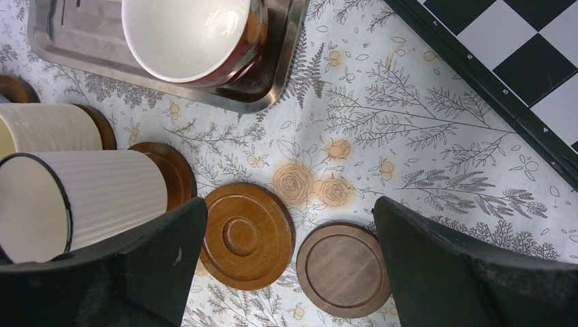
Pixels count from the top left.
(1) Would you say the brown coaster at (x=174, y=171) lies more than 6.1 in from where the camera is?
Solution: yes
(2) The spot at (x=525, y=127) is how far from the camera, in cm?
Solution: ~20.6 cm
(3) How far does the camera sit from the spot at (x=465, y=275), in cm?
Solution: ~7.1 cm
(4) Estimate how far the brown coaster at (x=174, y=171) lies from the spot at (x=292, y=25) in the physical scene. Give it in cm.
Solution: ~18.7 cm
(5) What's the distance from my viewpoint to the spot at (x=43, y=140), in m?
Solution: ~0.280 m
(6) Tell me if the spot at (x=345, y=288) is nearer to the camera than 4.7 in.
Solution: no
